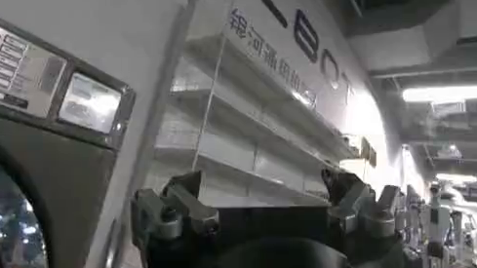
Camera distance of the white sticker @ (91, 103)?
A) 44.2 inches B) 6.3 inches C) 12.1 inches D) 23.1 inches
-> D) 23.1 inches
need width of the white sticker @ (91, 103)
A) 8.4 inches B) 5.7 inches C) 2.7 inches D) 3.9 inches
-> D) 3.9 inches
